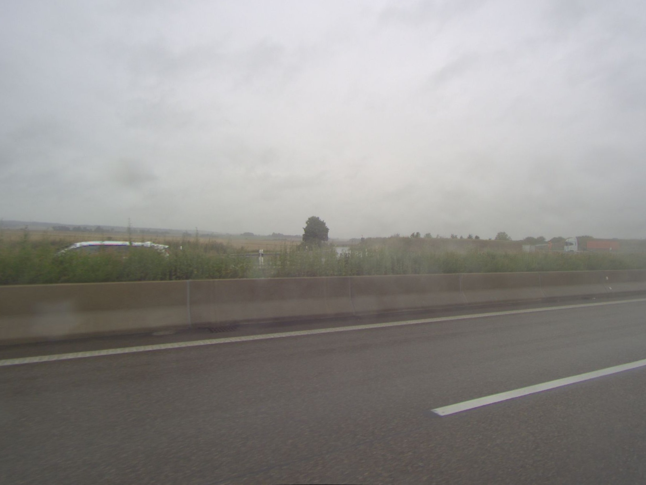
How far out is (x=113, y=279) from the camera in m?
6.91

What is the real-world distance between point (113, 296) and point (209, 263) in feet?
5.98

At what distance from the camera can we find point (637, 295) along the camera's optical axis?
12.6 meters

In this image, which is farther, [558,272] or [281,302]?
[558,272]

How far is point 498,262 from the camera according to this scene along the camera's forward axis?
39.1ft

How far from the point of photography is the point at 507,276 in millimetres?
11691

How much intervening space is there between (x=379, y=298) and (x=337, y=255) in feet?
4.94

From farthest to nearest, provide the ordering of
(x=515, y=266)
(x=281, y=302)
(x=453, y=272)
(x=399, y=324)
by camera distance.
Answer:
(x=515, y=266)
(x=453, y=272)
(x=281, y=302)
(x=399, y=324)

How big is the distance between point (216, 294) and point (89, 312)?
6.86 ft

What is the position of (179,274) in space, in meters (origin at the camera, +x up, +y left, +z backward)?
(-0.61, 2.84, -7.87)

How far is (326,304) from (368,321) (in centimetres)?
116

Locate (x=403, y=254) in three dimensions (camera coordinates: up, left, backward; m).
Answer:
(-0.31, -2.16, -10.73)

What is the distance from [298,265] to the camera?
8.96m

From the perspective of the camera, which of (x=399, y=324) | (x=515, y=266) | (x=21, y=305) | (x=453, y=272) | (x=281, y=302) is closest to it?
(x=21, y=305)

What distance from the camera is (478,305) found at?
419 inches

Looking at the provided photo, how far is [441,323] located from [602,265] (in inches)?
414

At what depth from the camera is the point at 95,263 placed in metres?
6.97

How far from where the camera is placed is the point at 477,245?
40.6 ft

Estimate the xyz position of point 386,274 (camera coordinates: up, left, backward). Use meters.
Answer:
(-0.73, -1.52, -9.52)

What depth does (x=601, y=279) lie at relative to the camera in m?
14.1

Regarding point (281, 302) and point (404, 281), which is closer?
point (281, 302)

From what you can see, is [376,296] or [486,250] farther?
[486,250]

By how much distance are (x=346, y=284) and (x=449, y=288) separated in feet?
10.9
